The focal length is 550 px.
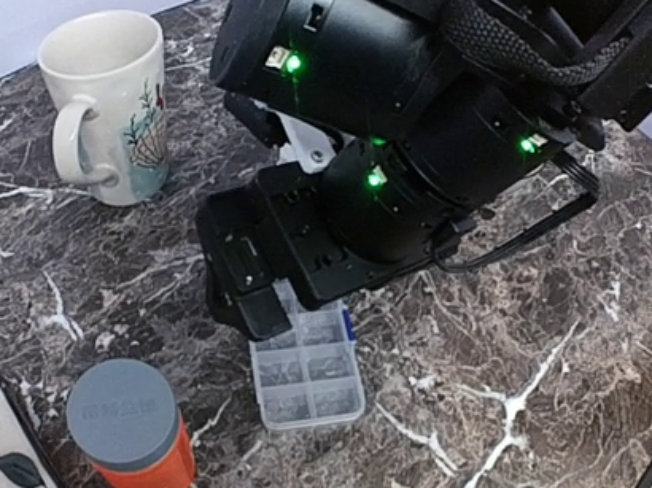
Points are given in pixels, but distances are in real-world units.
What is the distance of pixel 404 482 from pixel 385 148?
0.221 metres

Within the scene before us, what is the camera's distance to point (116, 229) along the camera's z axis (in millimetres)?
416

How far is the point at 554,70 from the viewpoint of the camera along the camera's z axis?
13.8cm

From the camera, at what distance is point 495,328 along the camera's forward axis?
39.8cm

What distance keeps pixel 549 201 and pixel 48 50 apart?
17.64 inches

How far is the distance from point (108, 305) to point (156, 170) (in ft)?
0.386

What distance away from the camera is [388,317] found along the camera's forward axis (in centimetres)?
39.4

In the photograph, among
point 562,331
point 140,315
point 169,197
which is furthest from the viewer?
point 169,197

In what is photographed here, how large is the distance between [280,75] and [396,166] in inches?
2.77

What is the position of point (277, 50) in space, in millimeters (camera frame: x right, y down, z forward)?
(-13, -52, 140)

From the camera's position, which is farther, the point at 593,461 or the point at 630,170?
the point at 630,170

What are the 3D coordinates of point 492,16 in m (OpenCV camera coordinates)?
(0.046, -0.062, 0.137)

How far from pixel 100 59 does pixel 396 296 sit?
11.55 inches

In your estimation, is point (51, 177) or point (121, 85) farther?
point (51, 177)

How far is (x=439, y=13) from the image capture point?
143mm

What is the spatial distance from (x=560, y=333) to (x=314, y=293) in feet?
0.862

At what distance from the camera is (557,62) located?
14.2 cm

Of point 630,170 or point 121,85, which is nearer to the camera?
point 121,85

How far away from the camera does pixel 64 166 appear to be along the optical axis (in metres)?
0.317

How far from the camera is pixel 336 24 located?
0.458ft

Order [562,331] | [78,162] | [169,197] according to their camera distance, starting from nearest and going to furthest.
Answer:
[78,162] < [562,331] < [169,197]

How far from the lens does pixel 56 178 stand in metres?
0.442

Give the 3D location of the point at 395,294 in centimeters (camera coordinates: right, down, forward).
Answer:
(5.2, 3.8, 40.5)
